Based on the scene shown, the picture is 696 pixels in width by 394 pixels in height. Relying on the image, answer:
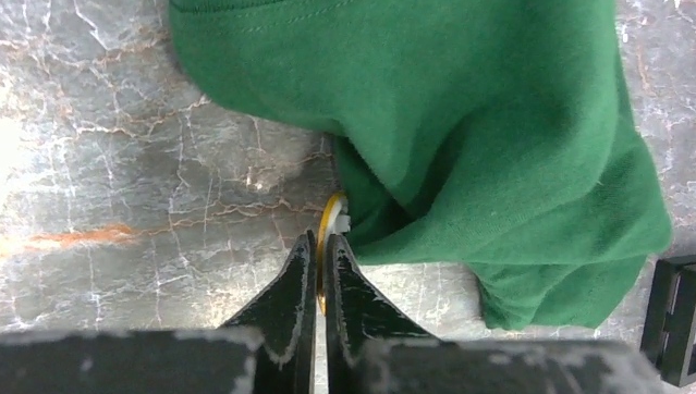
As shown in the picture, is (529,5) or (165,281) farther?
(165,281)

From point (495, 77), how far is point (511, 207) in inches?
1.35

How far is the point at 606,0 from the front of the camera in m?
0.12

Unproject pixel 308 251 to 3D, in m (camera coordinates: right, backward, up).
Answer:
(-0.011, -0.126, -0.015)

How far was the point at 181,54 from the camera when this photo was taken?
0.428 ft

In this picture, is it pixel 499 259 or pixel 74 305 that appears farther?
pixel 499 259

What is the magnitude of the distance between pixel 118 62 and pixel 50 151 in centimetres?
3.2

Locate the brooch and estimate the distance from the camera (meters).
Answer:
(332, 217), 0.165 meters

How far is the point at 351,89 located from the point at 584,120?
0.186 ft

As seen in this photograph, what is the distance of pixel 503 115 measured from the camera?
0.12 meters

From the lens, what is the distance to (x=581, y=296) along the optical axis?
23.0 cm

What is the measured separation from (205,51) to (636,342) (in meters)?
0.29

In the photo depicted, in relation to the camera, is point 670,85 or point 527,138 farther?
point 670,85

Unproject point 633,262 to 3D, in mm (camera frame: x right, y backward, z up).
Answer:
(139, -234, -32)

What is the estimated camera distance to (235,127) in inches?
6.02

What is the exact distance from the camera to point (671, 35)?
24.6 cm

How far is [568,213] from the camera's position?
0.557 ft

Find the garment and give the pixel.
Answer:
[469, 66]

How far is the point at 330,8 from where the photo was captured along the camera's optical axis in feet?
0.36
